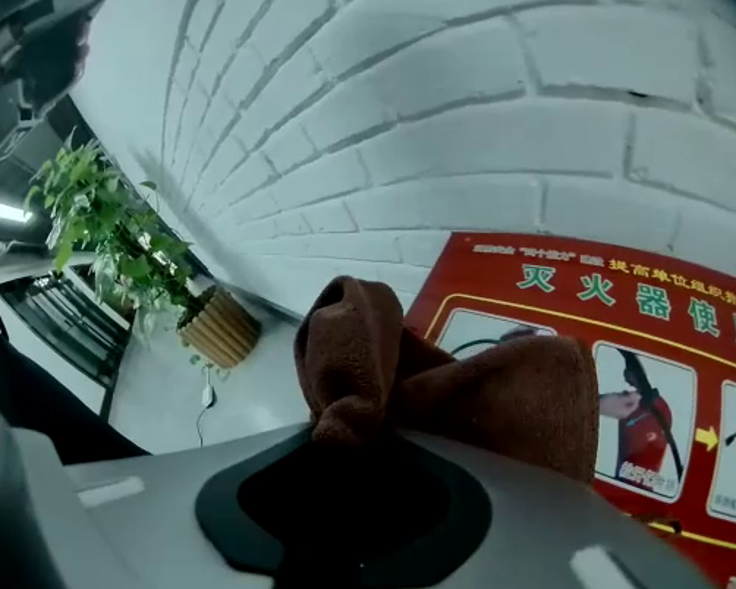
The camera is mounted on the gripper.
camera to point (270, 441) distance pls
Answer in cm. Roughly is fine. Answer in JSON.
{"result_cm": 7}
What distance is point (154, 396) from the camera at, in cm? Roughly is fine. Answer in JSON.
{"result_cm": 130}
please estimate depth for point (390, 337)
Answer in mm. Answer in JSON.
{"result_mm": 107}
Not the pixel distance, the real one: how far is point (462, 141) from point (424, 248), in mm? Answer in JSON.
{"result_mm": 142}
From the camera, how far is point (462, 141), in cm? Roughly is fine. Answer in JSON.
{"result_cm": 17}
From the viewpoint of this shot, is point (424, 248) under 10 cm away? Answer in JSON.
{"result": false}
